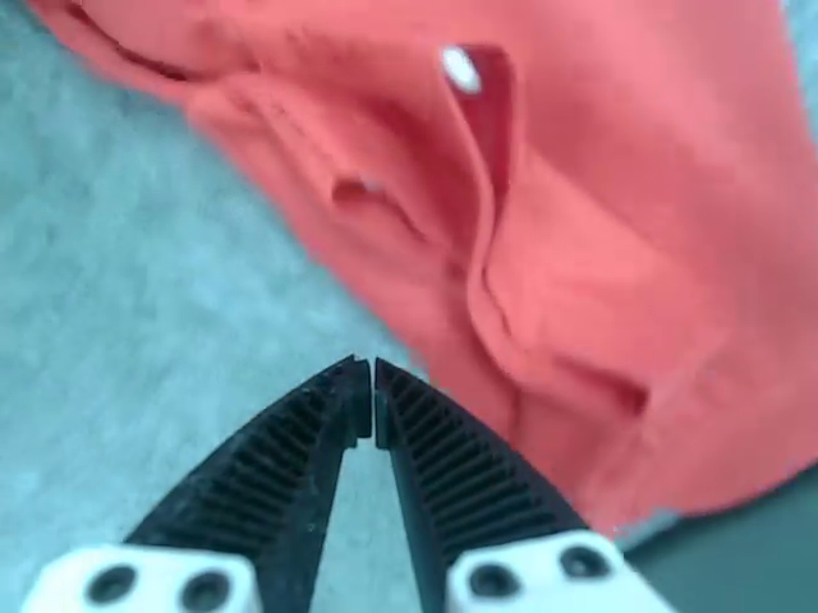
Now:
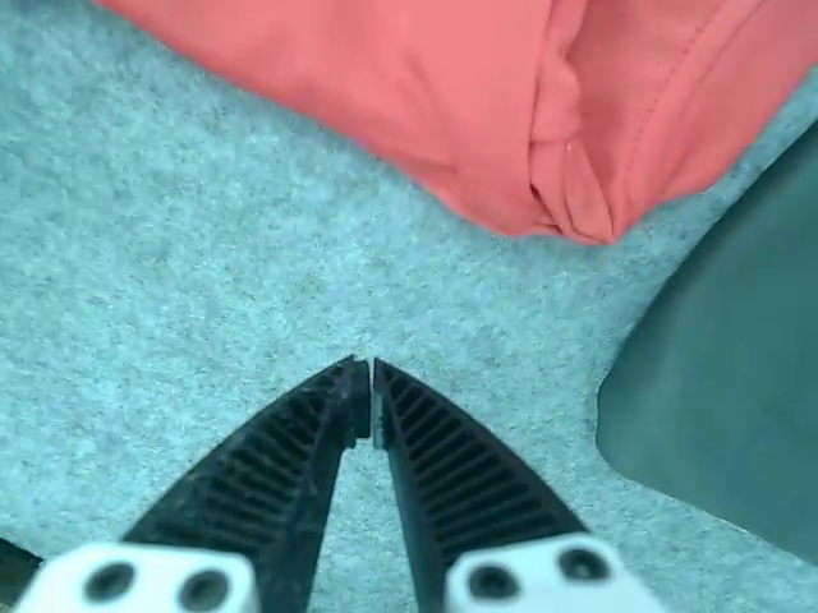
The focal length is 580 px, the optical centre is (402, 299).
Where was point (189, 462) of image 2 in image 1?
hidden
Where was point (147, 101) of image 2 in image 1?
[221, 241]
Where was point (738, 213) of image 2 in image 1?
[700, 520]
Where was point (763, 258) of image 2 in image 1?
[707, 566]
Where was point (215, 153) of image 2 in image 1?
[267, 310]
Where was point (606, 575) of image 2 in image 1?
on the gripper
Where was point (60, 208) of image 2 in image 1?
[65, 297]
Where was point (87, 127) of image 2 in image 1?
[141, 237]
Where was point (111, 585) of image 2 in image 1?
on the gripper
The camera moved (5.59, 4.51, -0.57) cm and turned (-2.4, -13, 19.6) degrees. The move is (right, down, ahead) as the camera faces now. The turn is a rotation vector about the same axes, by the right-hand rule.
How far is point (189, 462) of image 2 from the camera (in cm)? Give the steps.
In image 1: hidden, so can't triangulate
Depth by eye: about 23.0 cm
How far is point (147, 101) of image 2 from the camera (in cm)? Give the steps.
In image 1: (221, 241)
Lens distortion: small
Corrected for the turn = (221, 241) rotated by (2.4, 13, -19.6) degrees = (343, 260)
Disparity in x = 343 - 147 = 196 px
Pixels from centre = 343 - 402 = -59 px
Depth = (focal length * move right - pixels from centre * move ahead) / disparity = (580 * 5.59 - (-59) * (-0.57)) / 196 = (3242.2 - 33.63) / 196 = 3208.57 / 196 = 16.4 cm
